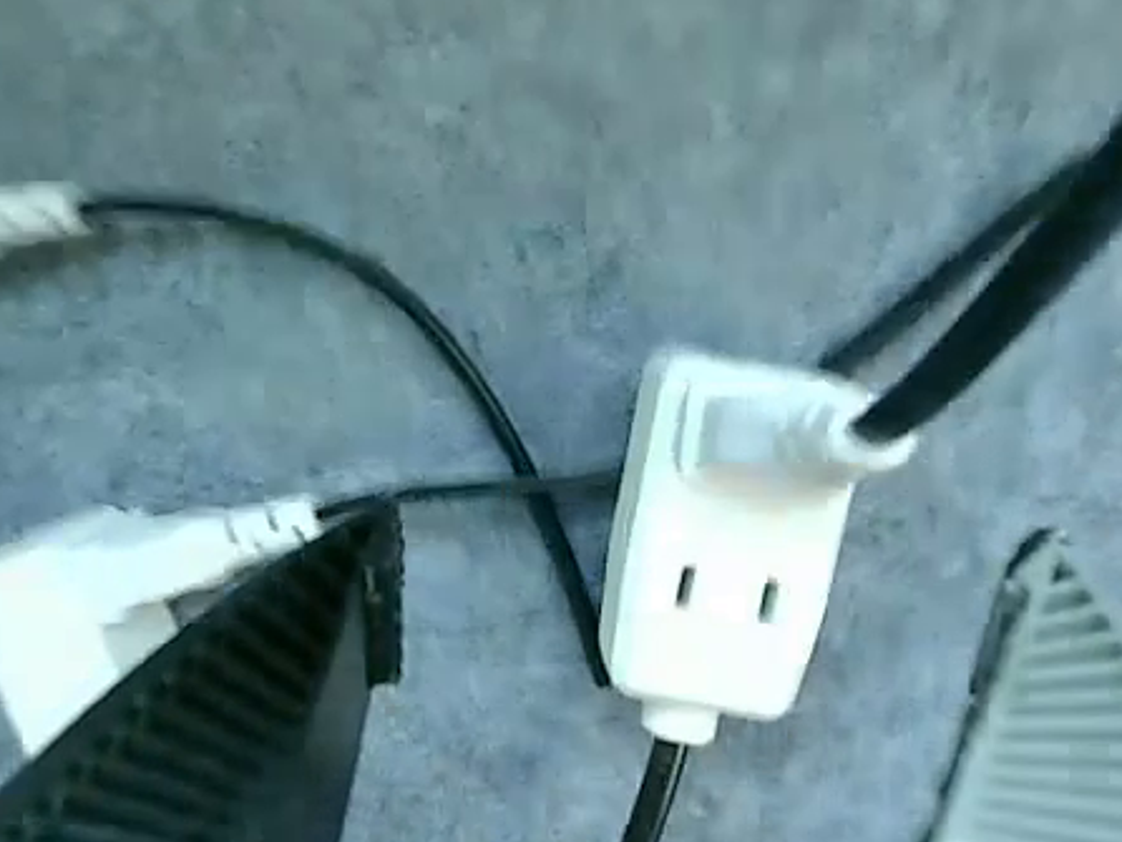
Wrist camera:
From the image, the width of the white plug at (743, 471) is estimated at 3cm.
Along its longest axis, the white plug at (743, 471) measures 6cm.
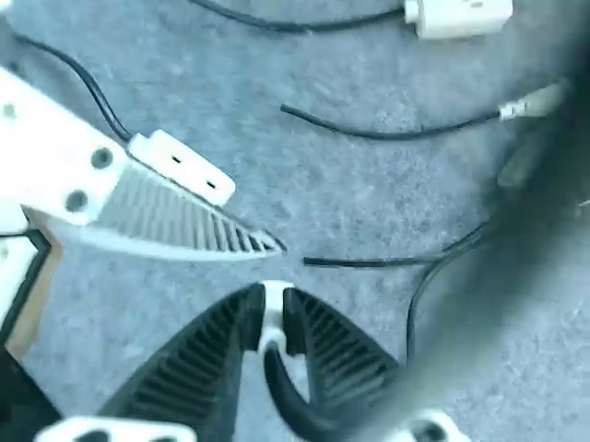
Along its longest axis, the small white plug at (544, 101) measures 5cm.
